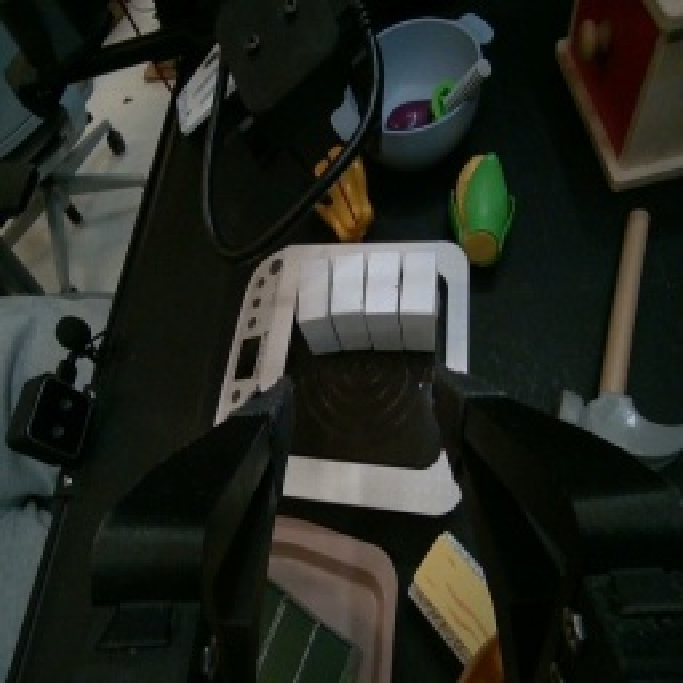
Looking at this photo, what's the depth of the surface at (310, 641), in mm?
205 mm
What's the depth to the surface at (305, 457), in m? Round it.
0.25 m
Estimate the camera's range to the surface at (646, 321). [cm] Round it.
25 cm
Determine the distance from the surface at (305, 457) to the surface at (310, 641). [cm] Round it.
8 cm
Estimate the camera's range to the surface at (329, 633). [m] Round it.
0.21 m
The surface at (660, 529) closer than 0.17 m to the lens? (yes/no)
Yes
